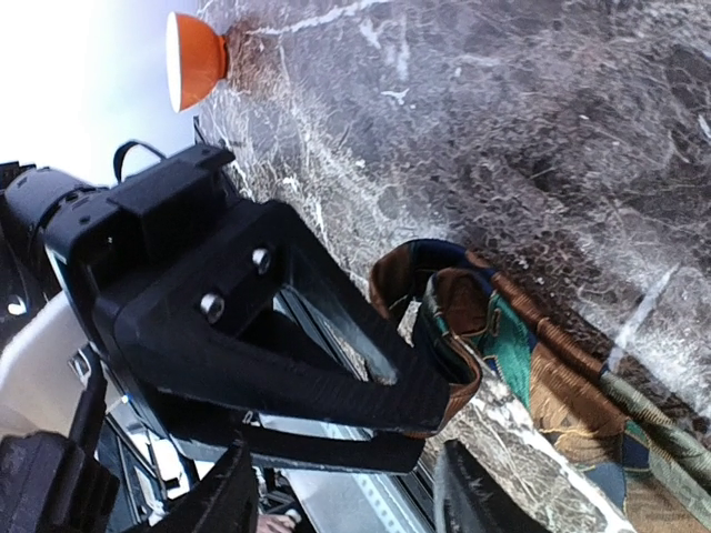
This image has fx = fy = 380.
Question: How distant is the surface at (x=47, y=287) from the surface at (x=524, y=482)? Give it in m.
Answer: ~0.206 meters.

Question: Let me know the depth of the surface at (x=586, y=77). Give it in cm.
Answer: ~8.0 centimeters.

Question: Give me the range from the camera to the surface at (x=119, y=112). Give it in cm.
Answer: ~52.1 centimeters.

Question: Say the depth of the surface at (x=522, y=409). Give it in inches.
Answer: ~5.1 inches.

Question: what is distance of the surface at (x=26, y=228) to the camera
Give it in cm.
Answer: ~11.3 centimeters.

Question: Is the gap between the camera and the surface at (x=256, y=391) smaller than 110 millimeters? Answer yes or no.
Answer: Yes.

